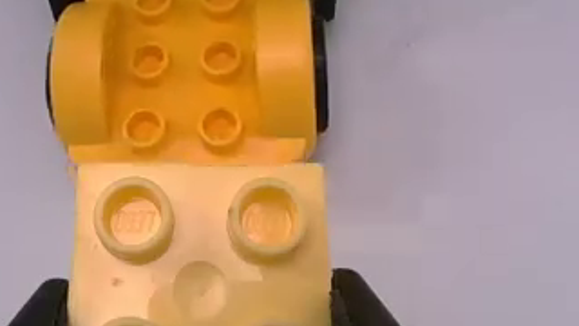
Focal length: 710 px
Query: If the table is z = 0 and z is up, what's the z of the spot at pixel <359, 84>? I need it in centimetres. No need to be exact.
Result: 0 cm.
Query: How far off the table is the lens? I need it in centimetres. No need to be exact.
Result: 16 cm.
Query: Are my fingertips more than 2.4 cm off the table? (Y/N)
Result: Y.
